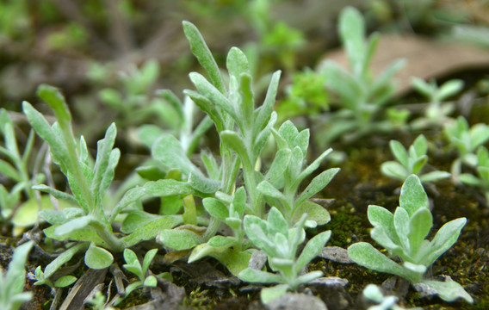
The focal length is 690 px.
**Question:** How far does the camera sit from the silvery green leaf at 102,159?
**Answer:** 26.2 cm

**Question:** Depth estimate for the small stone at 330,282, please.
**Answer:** 24.8 cm

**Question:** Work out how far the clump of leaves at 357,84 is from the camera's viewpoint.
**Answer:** 36.3 cm

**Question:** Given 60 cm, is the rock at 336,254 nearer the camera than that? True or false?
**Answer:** true

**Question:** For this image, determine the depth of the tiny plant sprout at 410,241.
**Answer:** 24.6 cm

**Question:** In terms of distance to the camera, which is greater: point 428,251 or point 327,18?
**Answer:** point 327,18

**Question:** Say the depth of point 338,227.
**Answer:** 28.6 cm

